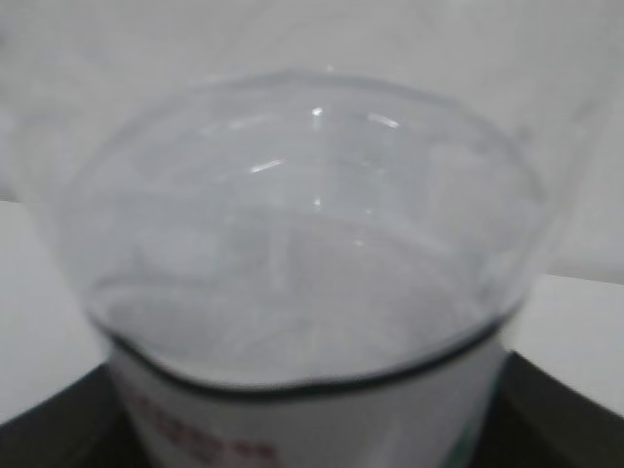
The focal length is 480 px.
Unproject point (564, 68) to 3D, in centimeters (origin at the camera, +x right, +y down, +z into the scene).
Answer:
(14.4, -8.5, 27.8)

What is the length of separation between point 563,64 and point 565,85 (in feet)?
0.04

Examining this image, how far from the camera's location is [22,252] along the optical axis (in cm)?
33.8

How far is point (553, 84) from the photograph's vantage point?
285 millimetres

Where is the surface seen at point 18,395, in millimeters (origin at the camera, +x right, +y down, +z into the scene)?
(-150, 90, 243)

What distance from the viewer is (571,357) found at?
0.899ft

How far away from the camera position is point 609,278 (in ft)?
1.14

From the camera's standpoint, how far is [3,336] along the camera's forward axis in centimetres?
27.4

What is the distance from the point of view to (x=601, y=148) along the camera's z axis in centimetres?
29.8

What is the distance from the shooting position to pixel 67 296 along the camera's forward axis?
30.3cm

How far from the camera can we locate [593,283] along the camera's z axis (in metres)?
0.33

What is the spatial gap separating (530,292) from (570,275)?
2.19 inches

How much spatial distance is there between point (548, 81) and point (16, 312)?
0.35m

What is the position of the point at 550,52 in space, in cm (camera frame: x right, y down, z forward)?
(13.5, -9.4, 27.5)

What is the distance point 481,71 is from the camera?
291 millimetres

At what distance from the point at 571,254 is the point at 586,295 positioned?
0.119 ft
